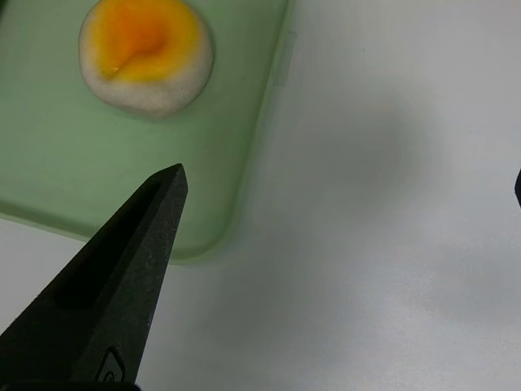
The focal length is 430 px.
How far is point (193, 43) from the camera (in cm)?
21.4
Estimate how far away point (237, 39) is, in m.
0.241
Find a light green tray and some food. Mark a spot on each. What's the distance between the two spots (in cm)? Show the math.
Light green tray: pixel (5, 142), depth ≈ 24.9 cm
Food: pixel (144, 44), depth ≈ 21.2 cm
Gap across the image ≈ 10.5 cm
Depth gap = 24.9 - 21.2 = 3.7 cm
Straight-line distance = sqrt(gap across the image^2 + depth gap^2) = sqrt(10.5^2 + 3.7^2) = 11.1 cm
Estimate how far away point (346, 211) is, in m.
0.237
